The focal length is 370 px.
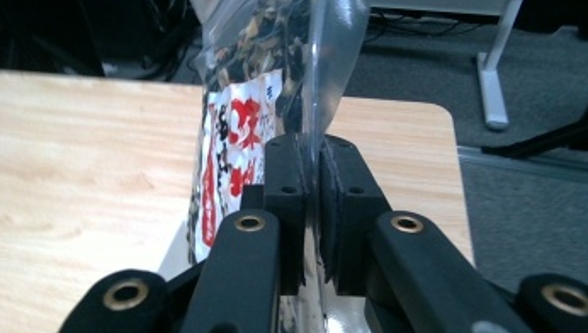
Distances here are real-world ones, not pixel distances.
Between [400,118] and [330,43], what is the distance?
1.118ft

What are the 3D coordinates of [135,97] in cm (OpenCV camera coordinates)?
(-20.8, -9.0, 46.9)

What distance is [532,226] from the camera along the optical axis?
1.04 m

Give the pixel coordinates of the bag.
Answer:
(272, 51)

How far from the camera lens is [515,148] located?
1.17 meters

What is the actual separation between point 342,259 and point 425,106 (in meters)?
0.39

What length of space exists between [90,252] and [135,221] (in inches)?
1.75

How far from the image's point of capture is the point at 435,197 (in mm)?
348

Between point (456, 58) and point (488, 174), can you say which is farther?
point (456, 58)

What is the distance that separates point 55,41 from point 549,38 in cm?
204.5

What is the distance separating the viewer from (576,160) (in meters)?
1.19

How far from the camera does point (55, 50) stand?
4.169 feet

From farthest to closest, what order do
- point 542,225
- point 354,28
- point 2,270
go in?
point 542,225
point 2,270
point 354,28

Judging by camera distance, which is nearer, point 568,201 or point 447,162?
point 447,162

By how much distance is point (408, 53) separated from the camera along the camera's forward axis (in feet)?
5.32

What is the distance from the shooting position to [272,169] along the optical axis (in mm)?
93

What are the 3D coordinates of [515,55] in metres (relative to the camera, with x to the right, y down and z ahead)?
(0.935, -0.472, 1.586)

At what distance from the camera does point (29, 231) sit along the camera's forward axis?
0.34 m
